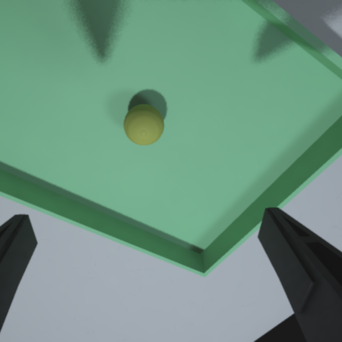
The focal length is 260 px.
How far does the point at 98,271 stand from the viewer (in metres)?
0.340

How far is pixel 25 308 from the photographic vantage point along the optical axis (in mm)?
378

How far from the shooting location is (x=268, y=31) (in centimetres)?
20.0

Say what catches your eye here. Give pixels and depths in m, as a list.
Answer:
- ball (143,125): 0.198 m
- tray (96,60): 0.201 m

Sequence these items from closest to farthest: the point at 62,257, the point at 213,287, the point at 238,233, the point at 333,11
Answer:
1. the point at 333,11
2. the point at 238,233
3. the point at 62,257
4. the point at 213,287

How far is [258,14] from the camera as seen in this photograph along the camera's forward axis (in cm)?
19.3

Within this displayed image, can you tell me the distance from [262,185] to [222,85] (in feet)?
0.376

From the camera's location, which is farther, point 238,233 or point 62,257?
point 62,257

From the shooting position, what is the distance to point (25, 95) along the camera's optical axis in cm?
21.0

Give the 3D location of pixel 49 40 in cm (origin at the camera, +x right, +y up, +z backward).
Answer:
(-9.1, 9.8, -19.0)

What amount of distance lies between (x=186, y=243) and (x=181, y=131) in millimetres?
147

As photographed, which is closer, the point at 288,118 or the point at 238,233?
the point at 288,118

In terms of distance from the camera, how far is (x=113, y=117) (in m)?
0.226

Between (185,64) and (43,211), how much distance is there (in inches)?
7.24

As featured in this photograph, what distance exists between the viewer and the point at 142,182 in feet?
0.869

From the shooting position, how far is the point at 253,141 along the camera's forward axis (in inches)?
9.76

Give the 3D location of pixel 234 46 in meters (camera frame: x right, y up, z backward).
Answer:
(0.048, 0.095, -0.203)

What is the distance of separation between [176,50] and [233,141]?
0.096 metres
